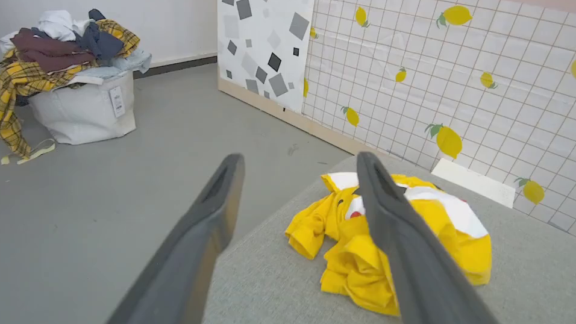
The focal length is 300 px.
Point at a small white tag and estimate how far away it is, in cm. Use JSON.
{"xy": [117, 98], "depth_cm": 108.2}
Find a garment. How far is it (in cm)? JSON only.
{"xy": [358, 273], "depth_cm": 27.6}
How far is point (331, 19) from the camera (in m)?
1.026
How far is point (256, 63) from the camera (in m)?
1.326
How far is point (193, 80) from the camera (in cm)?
176.4
